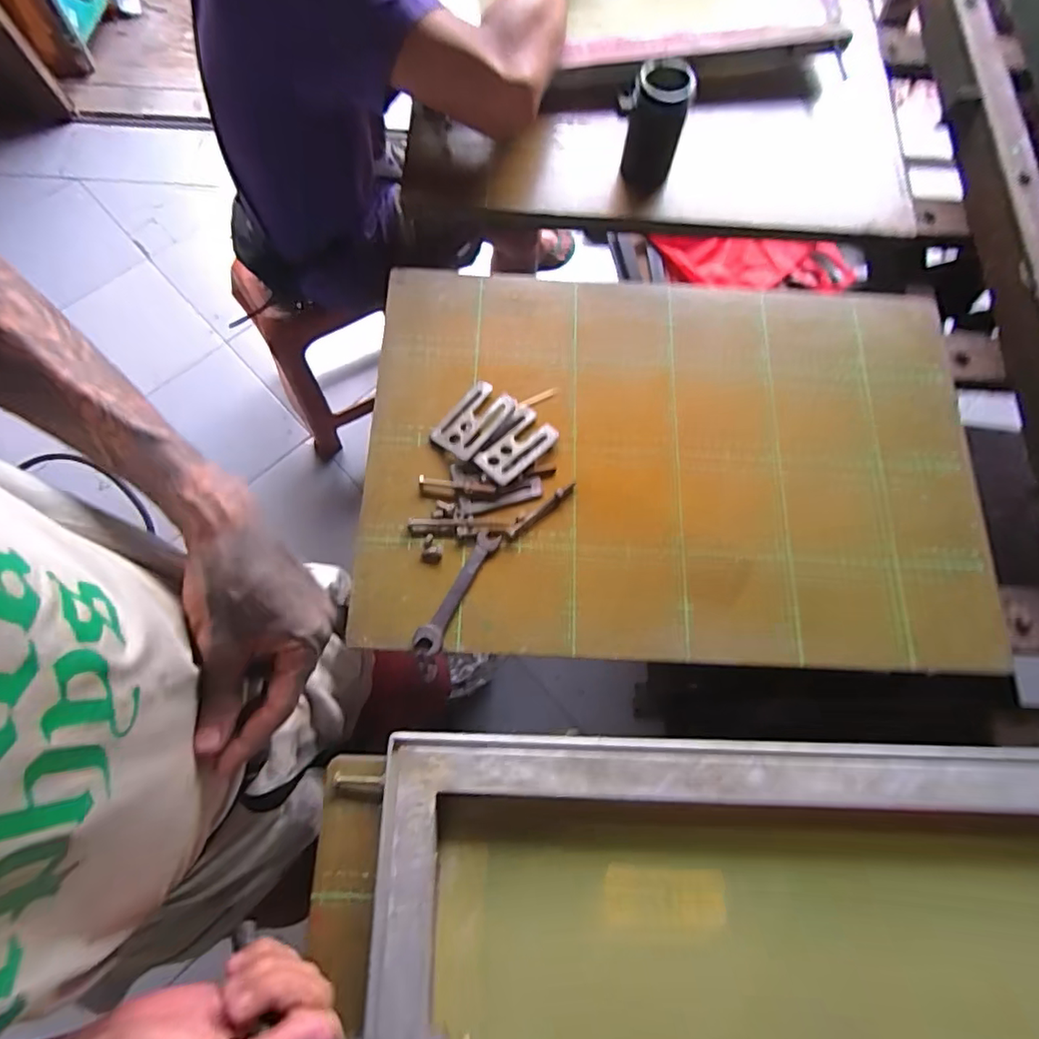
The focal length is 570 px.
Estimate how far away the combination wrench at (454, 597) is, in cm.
51.8
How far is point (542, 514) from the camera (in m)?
0.537
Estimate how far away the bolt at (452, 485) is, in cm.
54.3
